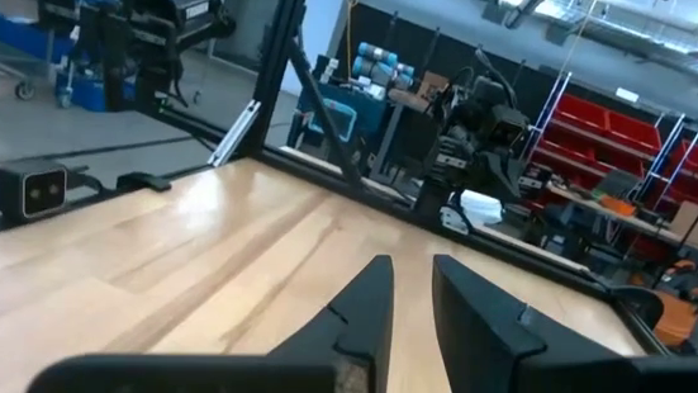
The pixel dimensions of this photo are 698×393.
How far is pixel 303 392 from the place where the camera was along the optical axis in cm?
3.6

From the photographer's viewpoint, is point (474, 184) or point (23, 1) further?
point (23, 1)

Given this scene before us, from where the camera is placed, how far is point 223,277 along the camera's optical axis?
1.352ft

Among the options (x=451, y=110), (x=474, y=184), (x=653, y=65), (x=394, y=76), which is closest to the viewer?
(x=474, y=184)

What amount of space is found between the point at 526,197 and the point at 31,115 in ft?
11.077

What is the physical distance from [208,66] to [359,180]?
4180 millimetres

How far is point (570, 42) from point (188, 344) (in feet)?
17.118

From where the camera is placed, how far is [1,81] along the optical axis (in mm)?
3178

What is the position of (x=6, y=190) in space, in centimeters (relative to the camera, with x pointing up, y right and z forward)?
(0.5, -30.2, 37.8)

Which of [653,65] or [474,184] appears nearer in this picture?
[474,184]

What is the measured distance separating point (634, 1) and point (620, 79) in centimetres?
78.3

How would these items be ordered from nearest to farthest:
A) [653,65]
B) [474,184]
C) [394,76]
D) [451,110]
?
1. [474,184]
2. [451,110]
3. [394,76]
4. [653,65]

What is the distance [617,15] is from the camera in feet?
13.904

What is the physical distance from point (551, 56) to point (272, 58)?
4.660 metres

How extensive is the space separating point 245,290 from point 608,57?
522.0cm

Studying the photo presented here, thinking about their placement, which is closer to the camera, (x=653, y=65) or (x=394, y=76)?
(x=394, y=76)

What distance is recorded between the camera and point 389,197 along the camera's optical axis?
2.629ft

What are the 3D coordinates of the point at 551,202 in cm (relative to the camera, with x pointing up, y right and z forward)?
(-4.7, 170.0, 334.9)

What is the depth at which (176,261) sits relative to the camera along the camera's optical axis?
0.413 m

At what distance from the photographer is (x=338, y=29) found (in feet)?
14.954

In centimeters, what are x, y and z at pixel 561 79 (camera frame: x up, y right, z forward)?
(131.6, 239.0, 448.1)

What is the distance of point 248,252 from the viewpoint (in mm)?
473

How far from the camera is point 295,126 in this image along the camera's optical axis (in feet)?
10.102
